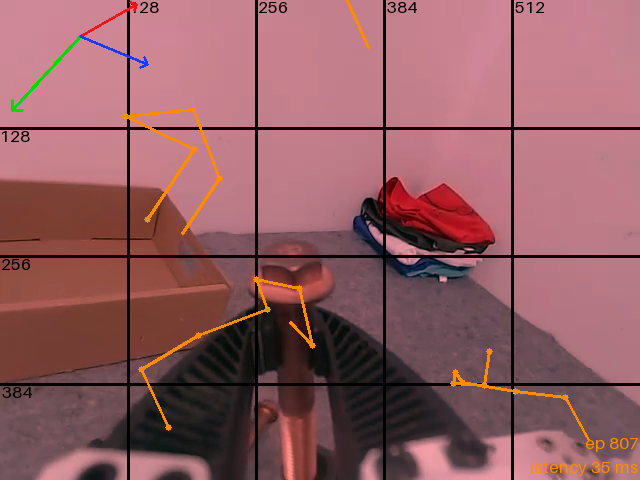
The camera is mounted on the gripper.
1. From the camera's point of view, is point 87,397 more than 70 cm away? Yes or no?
No
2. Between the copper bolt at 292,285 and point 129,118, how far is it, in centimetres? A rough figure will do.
43 cm
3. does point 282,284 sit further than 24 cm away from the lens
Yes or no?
No
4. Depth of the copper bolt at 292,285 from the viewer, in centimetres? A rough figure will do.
12 cm
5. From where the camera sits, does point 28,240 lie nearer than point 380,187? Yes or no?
Yes
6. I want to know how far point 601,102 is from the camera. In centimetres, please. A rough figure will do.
60 cm
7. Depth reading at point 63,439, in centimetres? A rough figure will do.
30 cm
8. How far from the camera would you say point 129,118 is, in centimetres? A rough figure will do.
48 cm
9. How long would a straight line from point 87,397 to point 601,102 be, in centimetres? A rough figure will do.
68 cm
